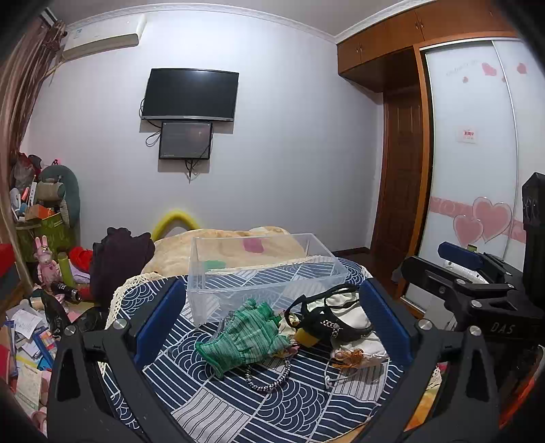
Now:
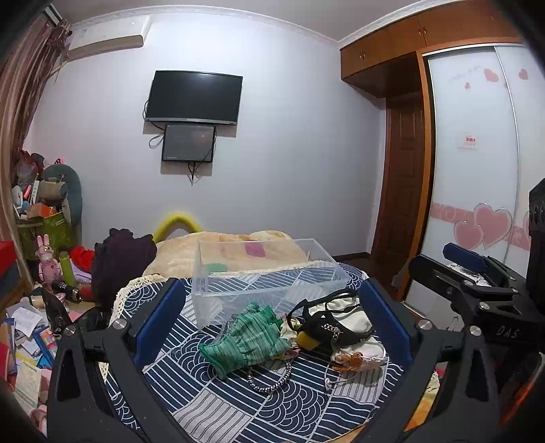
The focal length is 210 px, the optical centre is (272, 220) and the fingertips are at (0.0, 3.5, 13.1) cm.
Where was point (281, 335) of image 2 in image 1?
[280, 332]
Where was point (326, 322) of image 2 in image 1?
[325, 319]
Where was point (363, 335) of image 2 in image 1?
[363, 331]
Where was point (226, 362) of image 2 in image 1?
[223, 360]
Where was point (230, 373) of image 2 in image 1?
[227, 372]
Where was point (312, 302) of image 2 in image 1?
[310, 298]
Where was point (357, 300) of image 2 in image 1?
[357, 295]
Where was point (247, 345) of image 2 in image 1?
[244, 343]
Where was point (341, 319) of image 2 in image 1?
[340, 315]
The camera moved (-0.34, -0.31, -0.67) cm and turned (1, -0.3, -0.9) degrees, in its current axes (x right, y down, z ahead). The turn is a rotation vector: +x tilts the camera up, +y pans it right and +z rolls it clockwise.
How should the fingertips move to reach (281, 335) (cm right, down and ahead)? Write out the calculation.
Match in image 1: (280, 332)
Lens distortion: too large to triangulate
Depth by eye ≈ 26.9 cm
Right of the camera ≈ 1.3 cm
Down from the camera ≈ 16.5 cm
Offset = (right, down, depth) − fingertips = (1.3, 16.5, 26.9) − (0.0, 3.5, 13.1) = (1.3, 13.0, 13.8) cm
Is that point where the fingertips would close? no
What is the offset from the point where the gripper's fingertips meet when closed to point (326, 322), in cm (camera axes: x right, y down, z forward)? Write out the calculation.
Match in image 1: (325, 319)
Lens distortion: too large to triangulate
Depth by eye ≈ 24.2 cm
Right of the camera ≈ 6.9 cm
Down from the camera ≈ 13.3 cm
Offset = (right, down, depth) − fingertips = (6.9, 13.3, 24.2) − (0.0, 3.5, 13.1) = (6.9, 9.8, 11.1) cm
Is that point where the fingertips would close? no
